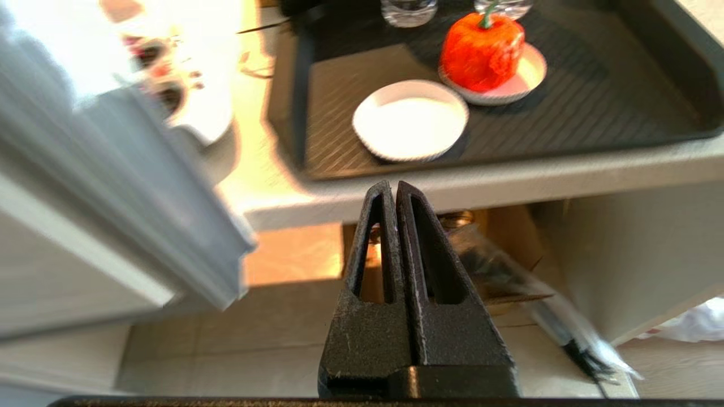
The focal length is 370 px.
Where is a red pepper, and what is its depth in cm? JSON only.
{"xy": [481, 50], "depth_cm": 35.9}
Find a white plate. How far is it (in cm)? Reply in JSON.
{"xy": [529, 66], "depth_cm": 39.9}
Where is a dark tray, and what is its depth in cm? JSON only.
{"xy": [629, 94], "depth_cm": 38.2}
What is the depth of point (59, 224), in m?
0.212
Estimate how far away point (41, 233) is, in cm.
20.6
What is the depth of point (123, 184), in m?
0.215
